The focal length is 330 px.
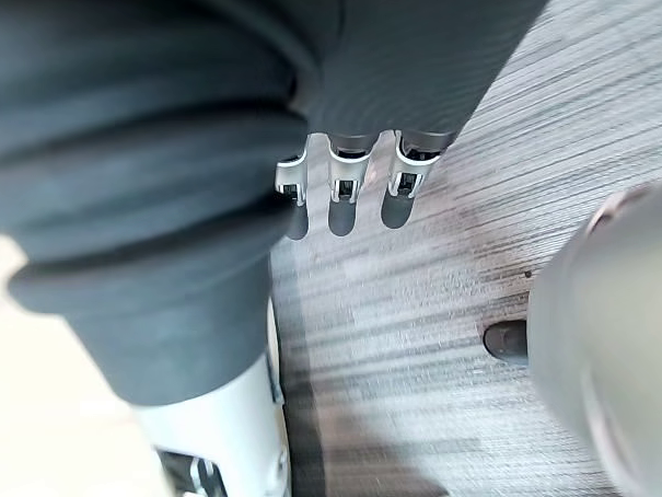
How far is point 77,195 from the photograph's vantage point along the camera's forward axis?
4.2 cm

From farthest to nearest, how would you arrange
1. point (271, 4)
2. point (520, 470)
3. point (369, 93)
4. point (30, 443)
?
point (520, 470), point (30, 443), point (369, 93), point (271, 4)

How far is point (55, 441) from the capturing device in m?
0.330

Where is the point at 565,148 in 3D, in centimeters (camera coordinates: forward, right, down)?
(52.5, 35.7, -15.2)

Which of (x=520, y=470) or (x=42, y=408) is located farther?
(x=520, y=470)

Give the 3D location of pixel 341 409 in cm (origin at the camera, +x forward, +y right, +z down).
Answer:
(60.6, 2.0, 29.8)

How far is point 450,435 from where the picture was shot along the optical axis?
1.729ft

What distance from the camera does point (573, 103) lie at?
0.533m

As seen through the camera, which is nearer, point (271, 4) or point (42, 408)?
point (271, 4)

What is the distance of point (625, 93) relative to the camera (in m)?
0.507

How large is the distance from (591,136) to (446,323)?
35.4cm

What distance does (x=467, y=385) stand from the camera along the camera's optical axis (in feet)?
1.729

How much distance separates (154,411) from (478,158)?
616 millimetres

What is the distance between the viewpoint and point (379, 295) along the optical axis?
613 mm

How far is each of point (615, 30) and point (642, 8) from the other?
0.050 m

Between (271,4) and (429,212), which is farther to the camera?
(429,212)

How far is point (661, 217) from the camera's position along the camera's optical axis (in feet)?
0.475

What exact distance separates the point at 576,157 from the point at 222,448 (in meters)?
0.625

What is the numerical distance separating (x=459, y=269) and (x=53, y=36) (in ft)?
1.896

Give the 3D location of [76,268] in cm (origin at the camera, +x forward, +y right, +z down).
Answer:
(4.6, -3.7, 0.3)

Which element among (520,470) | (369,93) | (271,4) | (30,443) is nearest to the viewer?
(271,4)

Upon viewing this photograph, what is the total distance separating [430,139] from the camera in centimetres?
11.5

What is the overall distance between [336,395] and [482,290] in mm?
320
